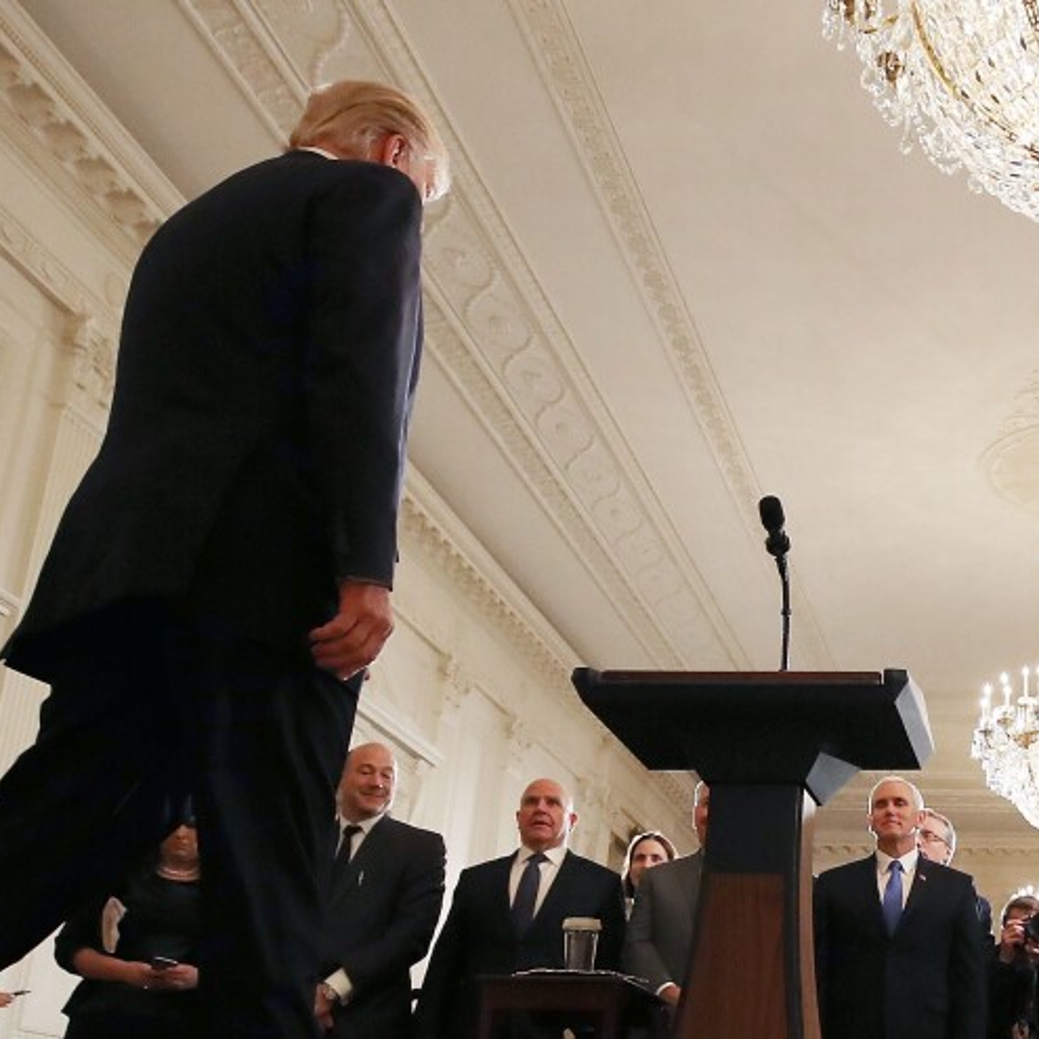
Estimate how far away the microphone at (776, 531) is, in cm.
306.6
